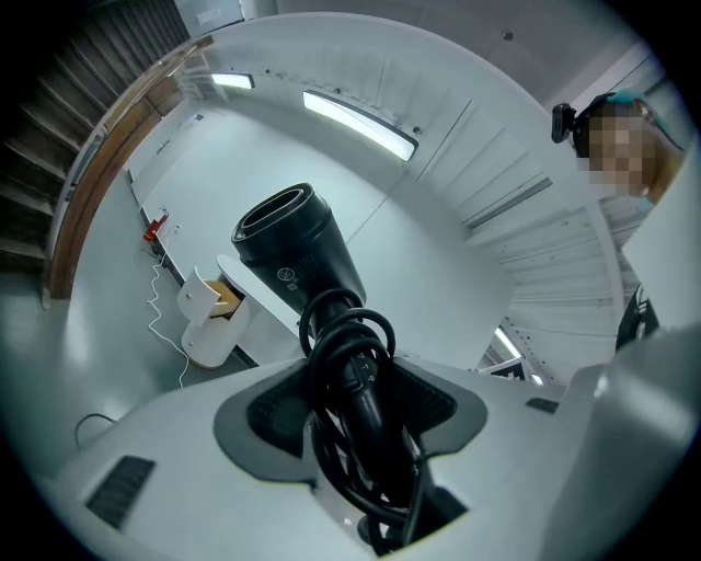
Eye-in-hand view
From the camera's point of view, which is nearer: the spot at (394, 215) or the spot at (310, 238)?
spot at (310, 238)

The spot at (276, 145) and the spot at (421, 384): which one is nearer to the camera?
spot at (421, 384)

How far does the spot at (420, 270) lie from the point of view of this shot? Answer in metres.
1.54

